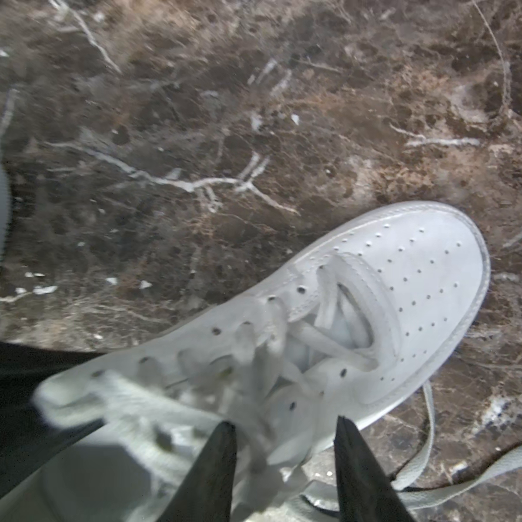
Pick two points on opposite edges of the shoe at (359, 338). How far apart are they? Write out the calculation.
True size: about 16.7 cm
Edges: (132, 457), (490, 271)
Apparent size = sqrt((490 - 132)^2 + (457 - 271)^2) = 403 px
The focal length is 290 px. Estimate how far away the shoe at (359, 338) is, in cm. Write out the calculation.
Depth = focal length * true size / apparent size = 290 * 16.7 / 403 = 12.0 cm
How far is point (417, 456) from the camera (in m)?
0.180
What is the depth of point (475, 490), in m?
0.173
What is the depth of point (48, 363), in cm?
10.6
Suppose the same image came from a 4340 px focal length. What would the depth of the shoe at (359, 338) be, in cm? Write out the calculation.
Depth = focal length * true size / apparent size = 4340 * 16.7 / 403 = 179.8 cm
